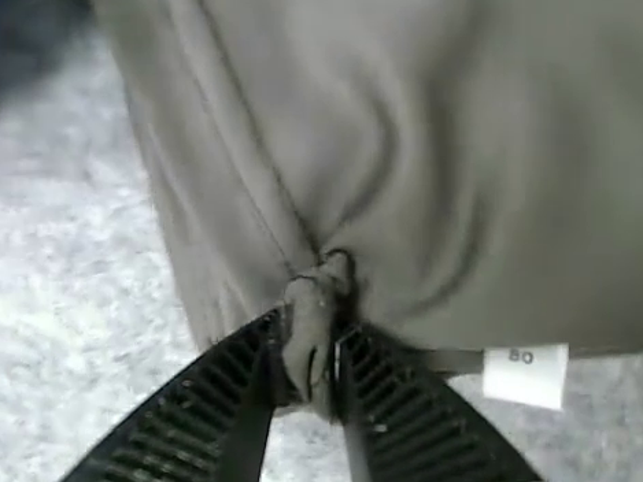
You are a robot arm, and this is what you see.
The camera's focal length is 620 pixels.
> I'd like to know the distance between the spot at (226, 288) and the spot at (107, 148). In m, please. Round it. Answer in a sentence.
It comes to 0.04 metres.
> If I'm looking through this camera, how far away is the white label near (524, 374) (m)? Round it. Tell me briefly.
Somewhere near 0.14 metres.
> If you measured straight from the white label near (524, 374) to the spot at (141, 192) with a ruler, what would you get (m)? Round it. Tell me briefly.
roughly 0.09 metres
> Depth estimate for the spot at (107, 148), please. In m, please. Round it. Answer in a sentence.
Its depth is about 0.13 metres.
> The spot at (255, 189) — depth (m)? Round it. Answer in a sentence.
It's roughly 0.12 metres from the lens.
